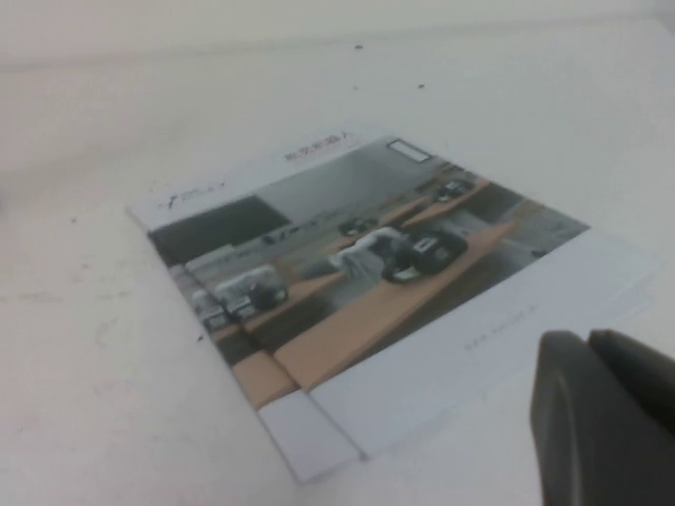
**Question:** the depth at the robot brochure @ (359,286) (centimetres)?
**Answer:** 37.7 centimetres

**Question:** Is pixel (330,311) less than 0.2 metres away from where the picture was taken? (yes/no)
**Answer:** No

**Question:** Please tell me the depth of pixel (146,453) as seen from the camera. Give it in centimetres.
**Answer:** 29.4 centimetres

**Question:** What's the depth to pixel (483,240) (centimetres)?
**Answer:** 40.2 centimetres

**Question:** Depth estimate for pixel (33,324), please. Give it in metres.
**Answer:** 0.379 metres

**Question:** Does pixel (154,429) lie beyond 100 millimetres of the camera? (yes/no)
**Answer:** Yes

